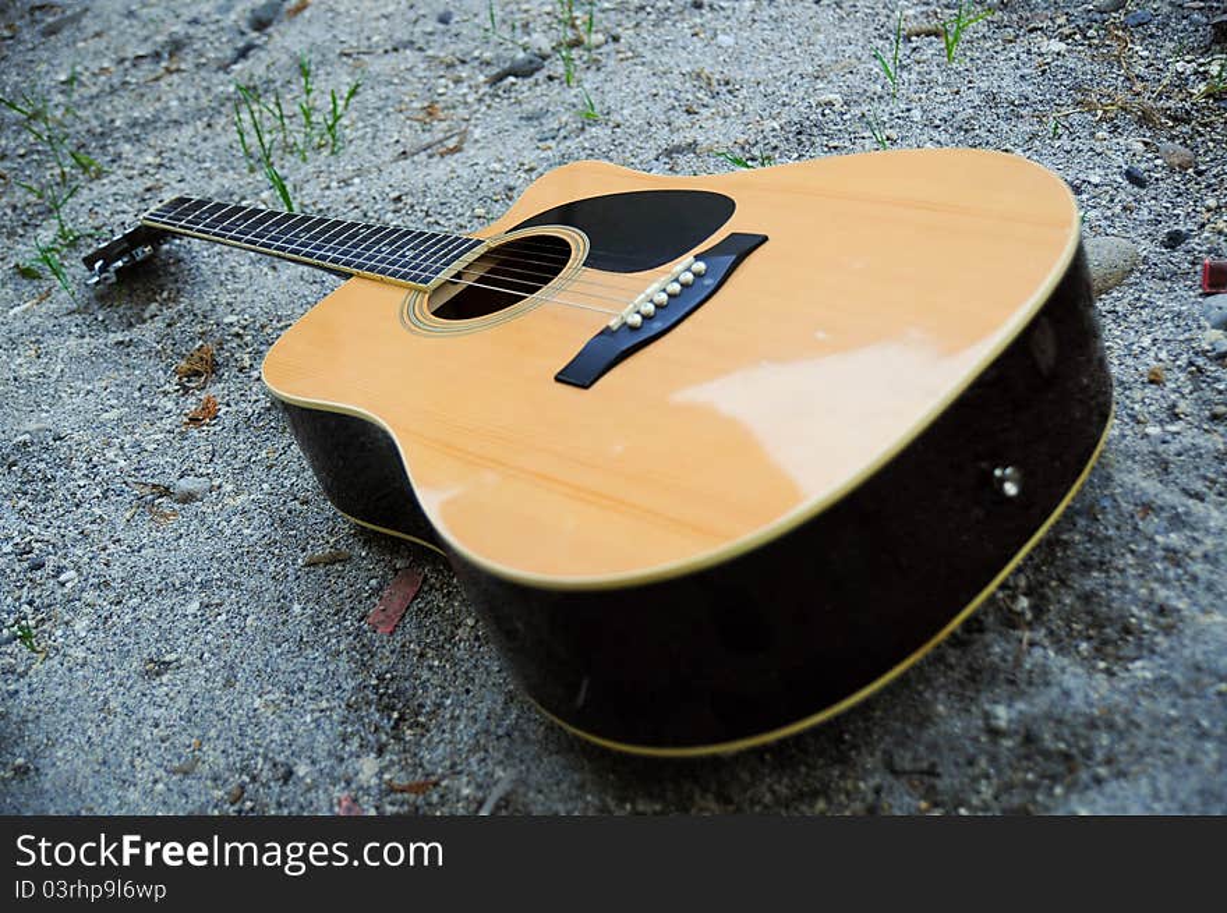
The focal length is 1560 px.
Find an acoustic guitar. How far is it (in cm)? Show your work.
Location: (699, 421)
Endpoints: (85, 261), (1103, 428)
Span in pixels = sqrt((1103 - 85)**2 + (428 - 261)**2) = 1032 px
Real span ~ 68.4 cm
Distance = focal length * real span / span in pixels = 1560 * 68.4 / 1032 = 103.4 cm
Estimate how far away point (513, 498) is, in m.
1.008
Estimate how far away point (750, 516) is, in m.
0.933
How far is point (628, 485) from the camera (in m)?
0.982
